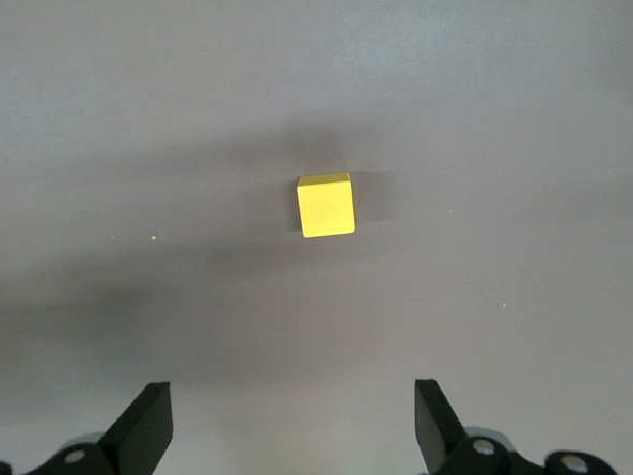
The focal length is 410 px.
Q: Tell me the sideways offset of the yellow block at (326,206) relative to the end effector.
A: right: 18 millimetres
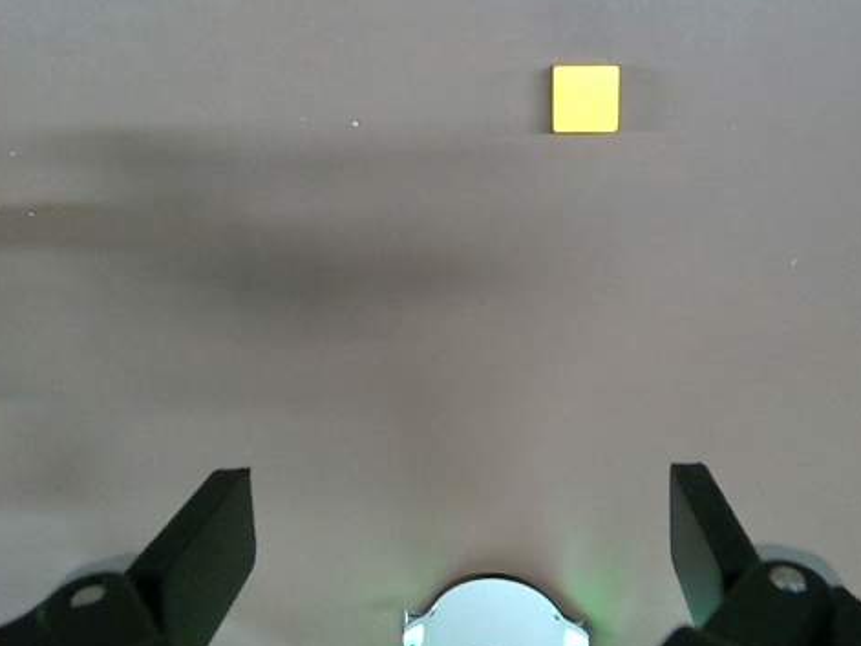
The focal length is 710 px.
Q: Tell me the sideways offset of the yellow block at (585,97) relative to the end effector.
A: right: 73 millimetres
